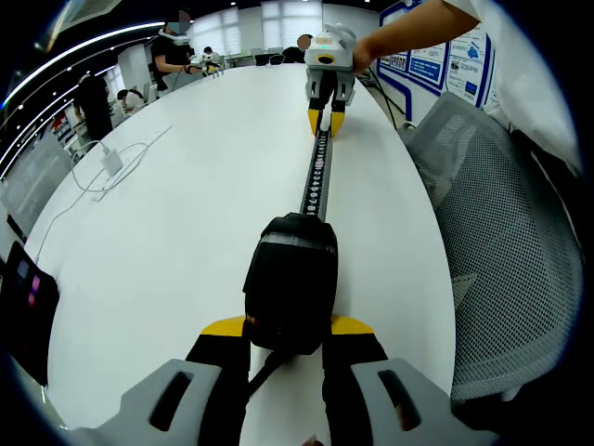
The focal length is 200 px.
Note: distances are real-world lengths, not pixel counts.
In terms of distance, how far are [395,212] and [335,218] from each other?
81mm

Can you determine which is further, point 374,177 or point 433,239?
point 374,177

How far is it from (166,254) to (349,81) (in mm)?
376

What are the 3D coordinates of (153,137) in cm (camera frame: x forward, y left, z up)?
(39.3, 37.0, 23.7)

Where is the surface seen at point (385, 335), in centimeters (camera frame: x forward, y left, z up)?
(13.5, -8.1, -9.4)

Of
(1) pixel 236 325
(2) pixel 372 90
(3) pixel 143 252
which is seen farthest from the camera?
(2) pixel 372 90

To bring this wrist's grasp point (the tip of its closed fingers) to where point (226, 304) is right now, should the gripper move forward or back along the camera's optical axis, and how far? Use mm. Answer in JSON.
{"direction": "forward", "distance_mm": 41}

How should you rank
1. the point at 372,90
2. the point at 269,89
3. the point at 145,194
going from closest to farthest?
1. the point at 145,194
2. the point at 269,89
3. the point at 372,90

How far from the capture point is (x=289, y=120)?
1.251 feet

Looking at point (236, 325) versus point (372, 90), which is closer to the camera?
point (236, 325)

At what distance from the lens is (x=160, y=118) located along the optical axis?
50.9 centimetres

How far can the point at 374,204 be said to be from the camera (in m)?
0.225

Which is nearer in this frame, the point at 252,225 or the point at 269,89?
the point at 252,225

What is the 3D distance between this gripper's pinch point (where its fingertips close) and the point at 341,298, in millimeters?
59

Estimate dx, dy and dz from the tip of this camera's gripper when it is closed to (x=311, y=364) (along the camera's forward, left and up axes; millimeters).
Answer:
(8, -12, -48)

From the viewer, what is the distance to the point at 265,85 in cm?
64.5

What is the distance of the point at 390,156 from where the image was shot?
0.970 ft

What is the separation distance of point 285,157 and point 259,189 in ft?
0.257

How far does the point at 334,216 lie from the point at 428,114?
31.0 cm

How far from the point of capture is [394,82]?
235.8cm

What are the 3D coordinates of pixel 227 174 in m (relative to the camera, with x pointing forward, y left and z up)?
(0.265, 0.091, 0.075)

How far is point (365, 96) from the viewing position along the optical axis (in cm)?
55.4

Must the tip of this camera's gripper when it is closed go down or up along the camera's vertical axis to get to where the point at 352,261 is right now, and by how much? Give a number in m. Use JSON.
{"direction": "up", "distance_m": 0.025}

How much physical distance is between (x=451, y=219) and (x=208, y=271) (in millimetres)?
321

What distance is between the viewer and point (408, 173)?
26.8cm

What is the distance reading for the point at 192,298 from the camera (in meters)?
0.157

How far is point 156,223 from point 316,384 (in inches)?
9.88
